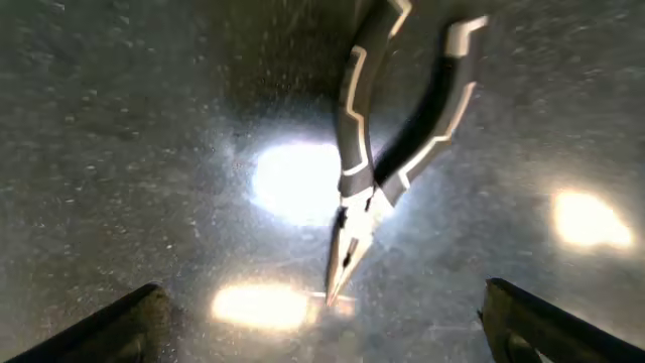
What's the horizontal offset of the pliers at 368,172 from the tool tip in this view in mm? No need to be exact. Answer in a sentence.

Compared with the fingertips, the pliers at 368,172 sits off to the side by 22 mm right.

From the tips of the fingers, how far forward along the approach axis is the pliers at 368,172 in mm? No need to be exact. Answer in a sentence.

Only counting the approach direction, the pliers at 368,172 is forward of the fingertip plane by 90 mm.

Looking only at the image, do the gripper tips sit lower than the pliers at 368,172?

Yes.

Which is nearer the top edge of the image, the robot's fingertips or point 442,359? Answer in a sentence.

The robot's fingertips are closer to the top edge than point 442,359.

